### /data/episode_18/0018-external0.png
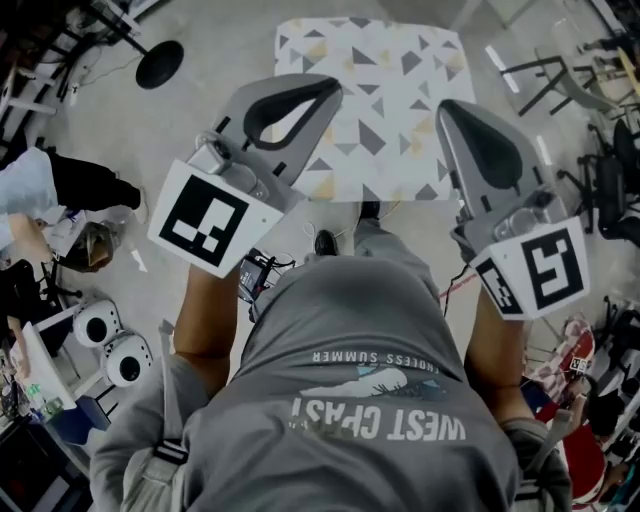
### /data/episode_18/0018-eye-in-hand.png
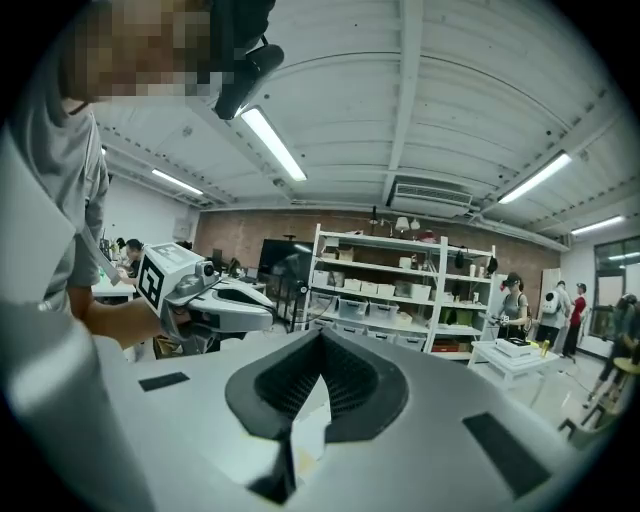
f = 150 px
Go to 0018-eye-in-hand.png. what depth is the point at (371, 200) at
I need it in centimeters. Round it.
291 cm

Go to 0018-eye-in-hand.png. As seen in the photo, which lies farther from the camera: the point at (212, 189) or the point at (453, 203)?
The point at (212, 189)

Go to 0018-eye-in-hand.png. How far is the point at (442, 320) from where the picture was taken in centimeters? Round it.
194 cm

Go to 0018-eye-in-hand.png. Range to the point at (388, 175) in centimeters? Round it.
189 cm

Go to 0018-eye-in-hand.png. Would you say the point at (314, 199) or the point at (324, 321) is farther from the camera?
The point at (314, 199)

